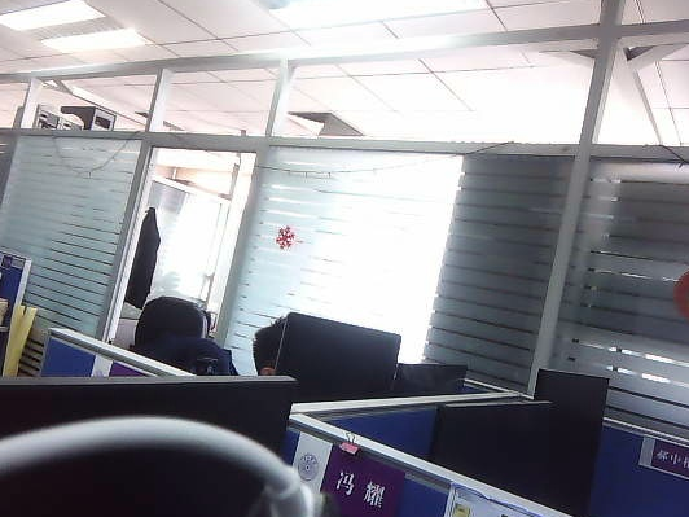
Question: the depth at the spot at (627, 272)?
Answer: around 1.73 metres

Question: Is the spot at (311, 320) farther from the camera than the spot at (225, 257)? (Y/N)
Answer: N

Question: How far away does the spot at (298, 366) sit from the point where this was shot?
Answer: around 1.44 metres

Question: Which of these two is further from the camera: the spot at (507, 83), the spot at (8, 318)?
Answer: the spot at (8, 318)

Question: i need the depth for the spot at (179, 250)
Answer: around 3.81 metres

Question: Could you work out the distance between the spot at (507, 83) and the spot at (627, 272)?
Answer: around 1.45 metres

